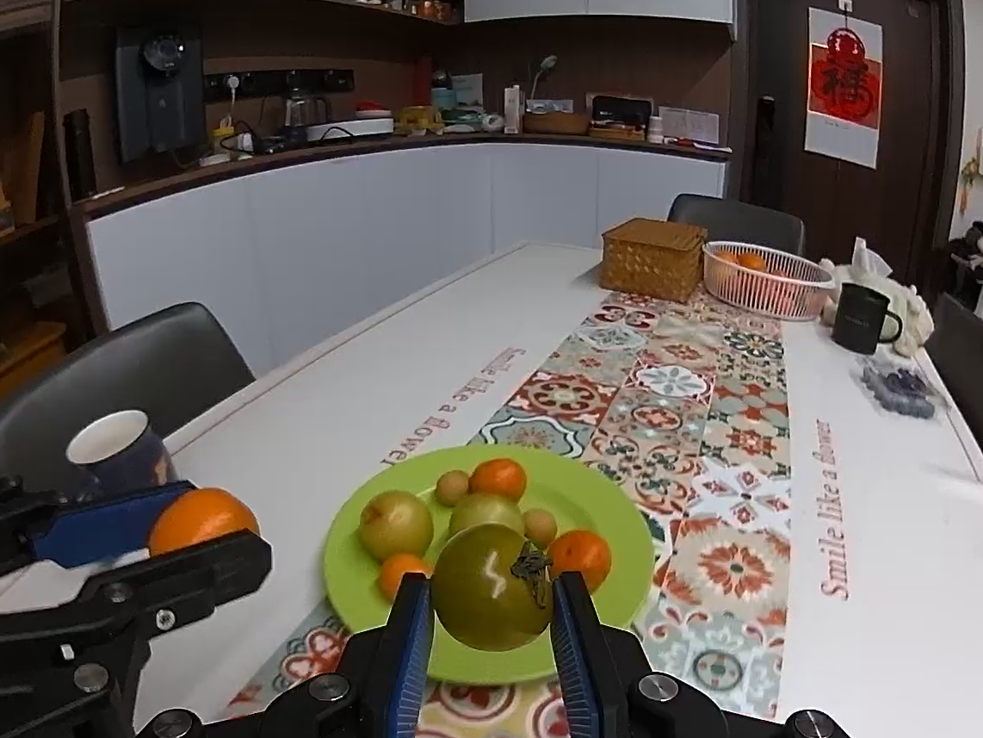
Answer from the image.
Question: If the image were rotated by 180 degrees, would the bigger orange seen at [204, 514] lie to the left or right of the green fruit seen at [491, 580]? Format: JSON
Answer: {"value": "right"}

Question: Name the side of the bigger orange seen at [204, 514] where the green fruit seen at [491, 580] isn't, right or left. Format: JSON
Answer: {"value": "left"}

